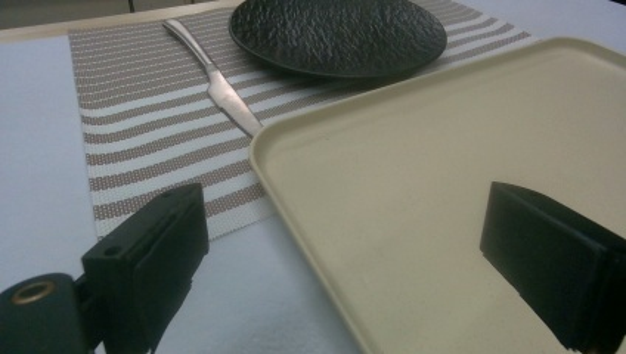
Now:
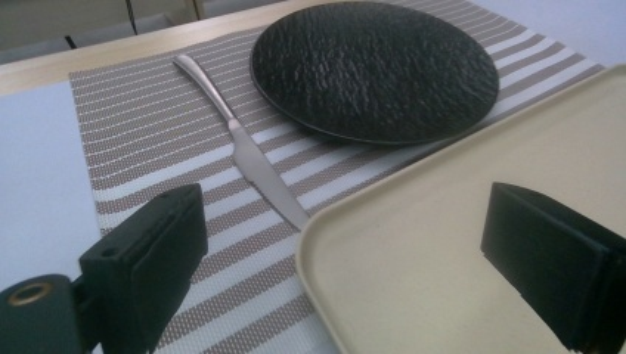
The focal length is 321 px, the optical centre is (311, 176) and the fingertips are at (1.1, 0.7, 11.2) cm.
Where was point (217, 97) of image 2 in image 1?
[199, 49]
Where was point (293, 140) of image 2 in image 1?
[262, 83]
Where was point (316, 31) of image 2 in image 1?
[292, 5]
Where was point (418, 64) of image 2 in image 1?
[380, 32]
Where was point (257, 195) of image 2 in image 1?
[225, 117]
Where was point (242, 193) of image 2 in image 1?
[212, 116]
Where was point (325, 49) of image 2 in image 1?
[298, 19]
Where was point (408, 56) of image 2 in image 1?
[372, 26]
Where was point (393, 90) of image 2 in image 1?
[355, 49]
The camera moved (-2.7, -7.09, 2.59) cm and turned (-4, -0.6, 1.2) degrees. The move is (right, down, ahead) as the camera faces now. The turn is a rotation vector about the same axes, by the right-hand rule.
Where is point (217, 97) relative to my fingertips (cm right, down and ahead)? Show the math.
Match in image 1: (199, 49)
Lens distortion: small
With the camera's turn undone = (199, 49) rotated by (4, 0.6, -1.2) degrees = (196, 25)
Disparity in y = 25 - 97 = -72 px
Pixels from centre = 25 - 176 = -151 px
Depth = (focal length · move down - pixels from centre · move ahead) / disparity = (321 · (-7.09) - (-151) · 2.59) / (-72) = (-2275.89 - (-391.09)) / (-72) = -1884.8 / (-72) = 26.2 cm
Right of the camera = (x - centre x) · depth / focal length = (217 - 311) · 26.2 / 321 = -7.7 cm
Down from the camera = (y - centre y) · depth / focal length = (97 - 176) · 26.2 / 321 = -6.4 cm
From the fingertips = (right, down, depth) - fingertips = (-7.7, -6.4, 26.2) - (1.1, 0.7, 11.2) = (-8.8, -7.1, 15.0) cm
If I closed now, would that point be between the fingertips? no
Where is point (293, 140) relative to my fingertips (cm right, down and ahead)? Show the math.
Match in image 1: (262, 83)
Lens distortion: small
With the camera's turn undone = (262, 83) rotated by (4, 0.6, -1.2) degrees = (262, 59)
Disparity in y = 59 - 140 = -81 px
Pixels from centre = 59 - 176 = -117 px
Depth = (focal length · move down - pixels from centre · move ahead) / disparity = (321 · (-7.09) - (-117) · 2.59) / (-81) = (-2275.89 - (-303.03)) / (-81) = -1972.86 / (-81) = 24.4 cm
Right of the camera = (x - centre x) · depth / focal length = (293 - 311) · 24.4 / 321 = -1.4 cm
Down from the camera = (y - centre y) · depth / focal length = (140 - 176) · 24.4 / 321 = -2.7 cm
From the fingertips = (right, down, depth) - fingertips = (-1.4, -2.7, 24.4) - (1.1, 0.7, 11.2) = (-2.5, -3.4, 13.2) cm
If I closed now, would that point be between the fingertips? no
